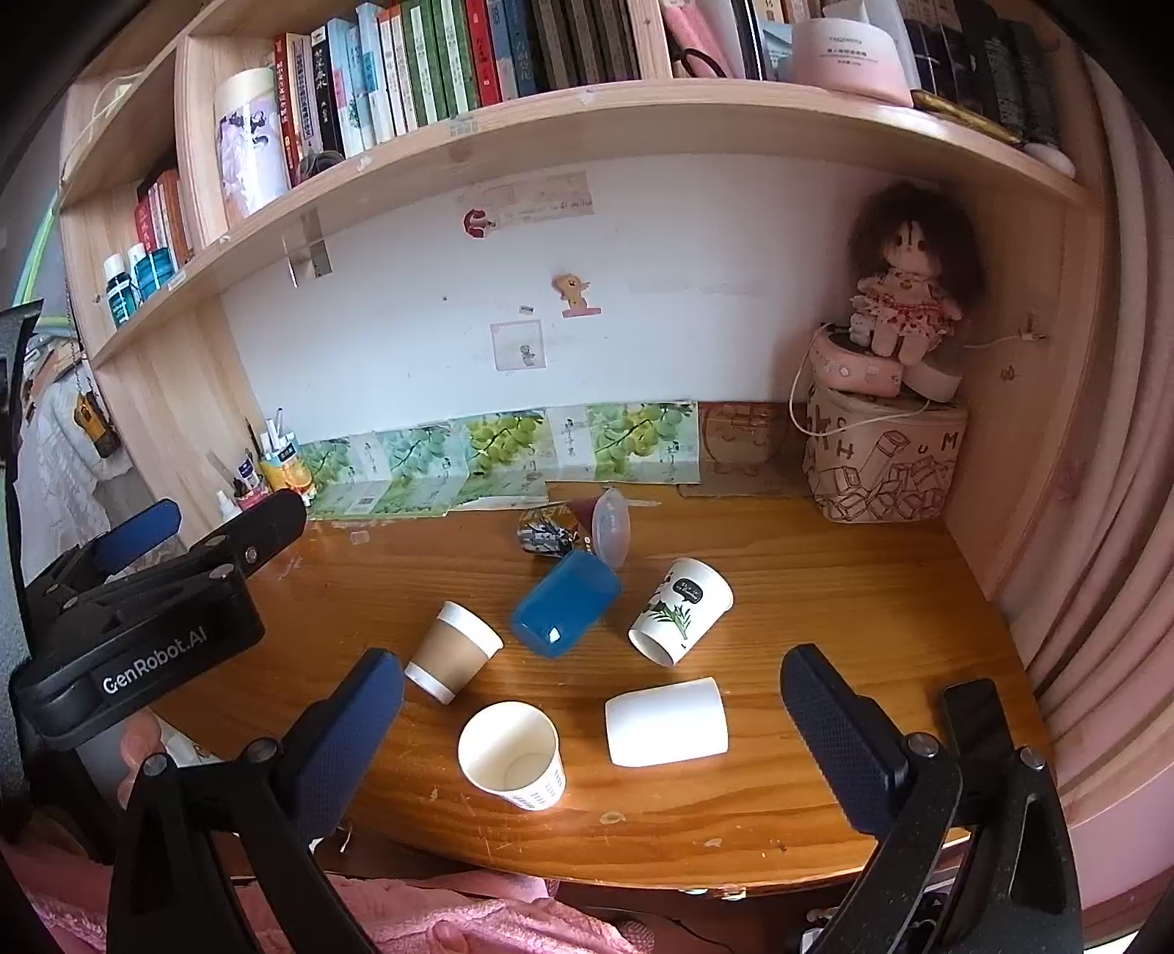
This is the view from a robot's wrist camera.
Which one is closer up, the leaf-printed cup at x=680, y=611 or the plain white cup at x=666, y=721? plain white cup
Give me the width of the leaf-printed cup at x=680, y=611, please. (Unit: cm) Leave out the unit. 6.1
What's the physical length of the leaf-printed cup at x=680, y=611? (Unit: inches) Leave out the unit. 4.1
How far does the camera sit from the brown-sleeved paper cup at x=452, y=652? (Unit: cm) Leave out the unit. 38.4
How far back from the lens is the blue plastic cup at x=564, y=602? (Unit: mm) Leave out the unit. 417
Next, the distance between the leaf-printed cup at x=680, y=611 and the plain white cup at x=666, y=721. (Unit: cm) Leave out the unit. 10.4
